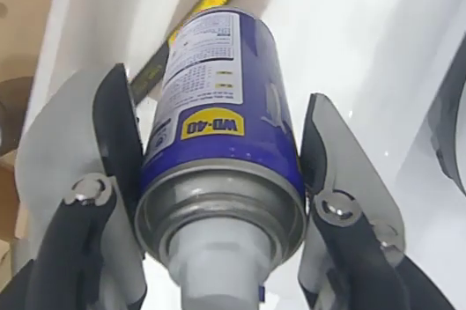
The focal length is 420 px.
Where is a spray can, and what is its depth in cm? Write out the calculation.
Pixel: (219, 213)
Edges: (145, 158), (302, 182)
Size in pixels = √((302 − 145)² + (182 − 158)²) = 159 px
True size ≈ 4.1 cm
Distance from the camera = focal length × true size ÷ size in pixels = 420 × 4.1 ÷ 159 = 10.8 cm
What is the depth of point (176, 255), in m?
0.10
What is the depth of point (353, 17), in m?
0.28
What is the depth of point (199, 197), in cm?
10.1
